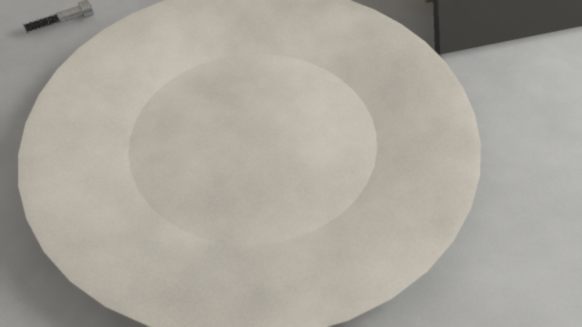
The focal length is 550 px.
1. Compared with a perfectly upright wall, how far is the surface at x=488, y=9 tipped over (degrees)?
31 deg
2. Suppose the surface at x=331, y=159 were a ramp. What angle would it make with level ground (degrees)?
0 deg
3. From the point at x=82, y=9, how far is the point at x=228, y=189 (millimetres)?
151 mm
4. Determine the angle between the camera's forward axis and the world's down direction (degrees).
37 deg
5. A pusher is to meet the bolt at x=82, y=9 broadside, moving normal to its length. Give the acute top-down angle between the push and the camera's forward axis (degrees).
31 deg
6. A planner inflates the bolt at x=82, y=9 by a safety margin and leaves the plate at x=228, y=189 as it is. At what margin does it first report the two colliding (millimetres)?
33 mm
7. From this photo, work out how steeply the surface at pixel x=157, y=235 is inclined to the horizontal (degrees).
22 deg
